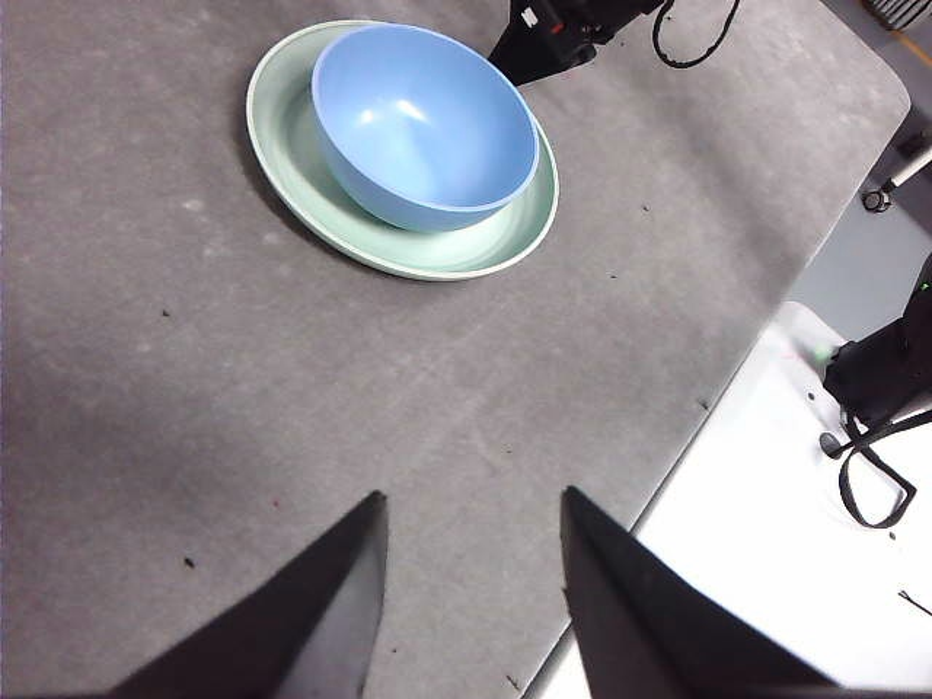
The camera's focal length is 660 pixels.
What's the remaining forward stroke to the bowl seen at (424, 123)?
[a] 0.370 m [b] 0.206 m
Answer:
a
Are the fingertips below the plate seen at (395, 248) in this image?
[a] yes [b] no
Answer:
a
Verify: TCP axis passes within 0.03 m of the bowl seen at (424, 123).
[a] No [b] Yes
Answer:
a
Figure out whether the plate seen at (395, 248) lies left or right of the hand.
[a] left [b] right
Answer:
a
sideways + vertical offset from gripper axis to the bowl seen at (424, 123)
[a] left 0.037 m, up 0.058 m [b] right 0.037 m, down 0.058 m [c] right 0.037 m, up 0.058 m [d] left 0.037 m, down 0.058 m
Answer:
a
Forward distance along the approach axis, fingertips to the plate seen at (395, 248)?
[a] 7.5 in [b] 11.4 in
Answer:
b
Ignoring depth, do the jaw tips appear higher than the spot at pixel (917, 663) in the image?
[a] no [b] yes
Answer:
b
